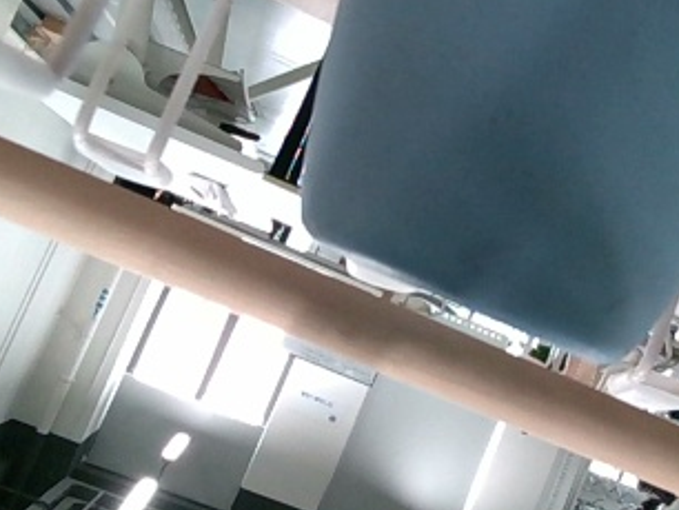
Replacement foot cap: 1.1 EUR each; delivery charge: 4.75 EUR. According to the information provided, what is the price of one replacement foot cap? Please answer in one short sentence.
One replacement foot cap costs 1.1 EUR.
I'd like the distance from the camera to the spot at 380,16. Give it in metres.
Approximately 0.114 m.
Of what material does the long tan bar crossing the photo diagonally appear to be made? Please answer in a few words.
It appears to be wood.
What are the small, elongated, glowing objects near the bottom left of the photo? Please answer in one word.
Lights
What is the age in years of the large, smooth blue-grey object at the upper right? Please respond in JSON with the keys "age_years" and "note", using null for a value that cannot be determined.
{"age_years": null, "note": "The age of the object cannot be determined from the photo."}
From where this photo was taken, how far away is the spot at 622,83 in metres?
Maybe 0.103 m.
